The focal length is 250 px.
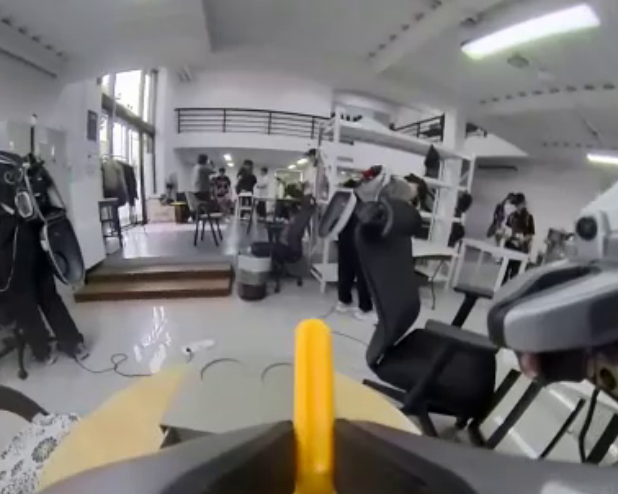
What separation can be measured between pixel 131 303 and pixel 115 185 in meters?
2.536

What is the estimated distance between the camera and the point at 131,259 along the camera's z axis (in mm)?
2808

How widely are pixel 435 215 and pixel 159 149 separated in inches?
259.41

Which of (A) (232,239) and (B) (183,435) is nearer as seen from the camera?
(B) (183,435)

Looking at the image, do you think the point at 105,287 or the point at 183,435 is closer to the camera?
the point at 183,435

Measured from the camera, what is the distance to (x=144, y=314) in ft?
6.414

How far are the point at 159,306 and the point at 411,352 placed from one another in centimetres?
226.1

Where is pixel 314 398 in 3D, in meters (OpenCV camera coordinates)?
(0.003, 0.067, 0.097)

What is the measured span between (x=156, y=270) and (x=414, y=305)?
109.07 inches

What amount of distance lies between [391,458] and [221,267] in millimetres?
2967

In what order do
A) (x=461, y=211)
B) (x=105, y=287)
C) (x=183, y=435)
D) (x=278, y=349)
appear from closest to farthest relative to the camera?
(x=183, y=435), (x=278, y=349), (x=105, y=287), (x=461, y=211)

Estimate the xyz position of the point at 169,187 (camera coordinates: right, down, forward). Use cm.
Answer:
(-368.0, -172.1, 615.9)

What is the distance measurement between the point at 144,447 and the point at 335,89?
8.698 meters

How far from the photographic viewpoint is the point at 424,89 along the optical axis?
299.8 centimetres

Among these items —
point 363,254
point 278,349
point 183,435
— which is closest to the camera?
point 183,435

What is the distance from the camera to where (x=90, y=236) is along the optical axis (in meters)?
2.442

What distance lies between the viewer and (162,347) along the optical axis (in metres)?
1.527

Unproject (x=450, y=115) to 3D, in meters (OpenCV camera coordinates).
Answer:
(2.043, -2.013, 3.309)

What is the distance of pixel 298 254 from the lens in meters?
2.845

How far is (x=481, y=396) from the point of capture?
729 millimetres

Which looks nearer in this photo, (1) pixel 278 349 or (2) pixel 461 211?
(1) pixel 278 349

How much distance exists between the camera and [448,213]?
3.458m

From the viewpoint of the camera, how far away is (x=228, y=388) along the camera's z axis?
33.8 centimetres
